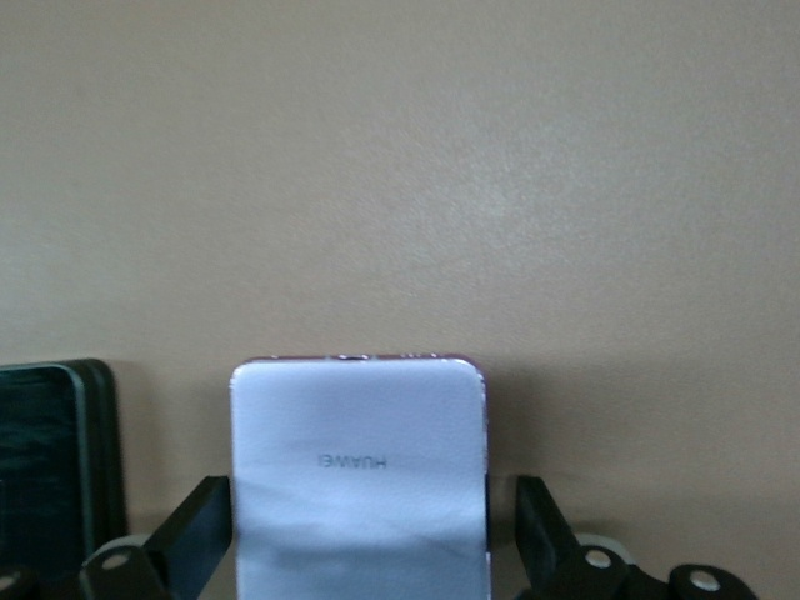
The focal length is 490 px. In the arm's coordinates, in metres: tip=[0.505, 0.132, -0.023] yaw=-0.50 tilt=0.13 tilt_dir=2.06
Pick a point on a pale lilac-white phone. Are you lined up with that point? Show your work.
Pale lilac-white phone: pixel (356, 433)
Spot straight below the gripper: (373, 488)
Offset right in the image ≈ 0.001 m
Offset up in the image ≈ 0.027 m
Image right, in the arm's axes = (cos(yaw), sin(yaw)) = (cos(-0.50), sin(-0.50)) = (0.878, -0.479)
Image up, in the arm's axes = (-sin(yaw), cos(yaw)) = (0.479, 0.878)
Move = offset right × image right + offset up × image up = 0.001 × (0.878, -0.479) + 0.027 × (0.479, 0.878) = (0.014, 0.023) m
Goal = tip + move = (0.505, 0.132) + (0.014, 0.023) = (0.519, 0.155) m
Distance to move = √(0.014² + 0.023²) = 0.027 m
Lined up (within 0.02 m)? 0.027 ≥ 0.02, so no
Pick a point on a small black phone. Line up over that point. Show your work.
Small black phone: pixel (51, 461)
Spot straight below the gripper: (373, 488)
Offset right in the image ≈ -0.095 m
Offset up in the image ≈ 0.017 m
Image right, in the arm's axes = (cos(yaw), sin(yaw)) = (cos(-0.50), sin(-0.50)) = (0.878, -0.479)
Image up, in the arm's axes = (-sin(yaw), cos(yaw)) = (0.479, 0.878)
Move = offset right × image right + offset up × image up = -0.095 × (0.878, -0.479) + 0.017 × (0.479, 0.878) = (-0.075, 0.060) m
Goal = tip + move = (0.505, 0.132) + (-0.075, 0.060) = (0.430, 0.192) m
Distance to move = √((-0.075)² + 0.060²) = 0.096 m
Lined up to begin with (within 0.02 m)? 0.096 ≥ 0.02, so no
